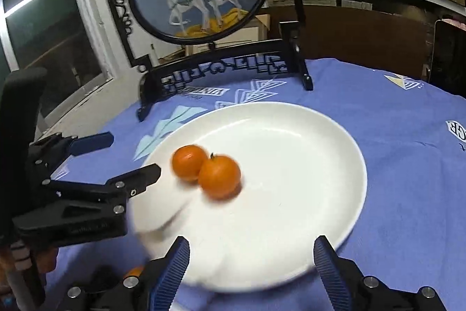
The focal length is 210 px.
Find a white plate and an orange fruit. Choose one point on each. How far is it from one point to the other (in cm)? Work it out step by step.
White plate: pixel (304, 172), depth ≈ 23.4 cm
Orange fruit: pixel (188, 159), depth ≈ 22.3 cm
Gap across the image ≈ 12.7 cm
Depth gap = 23.4 - 22.3 = 1.1 cm
Distance = √(gap across the image² + depth gap²) = √(12.7² + 1.1²) = 12.7 cm
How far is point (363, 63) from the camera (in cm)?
83.2
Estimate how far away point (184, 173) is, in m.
0.23
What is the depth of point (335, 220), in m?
0.17
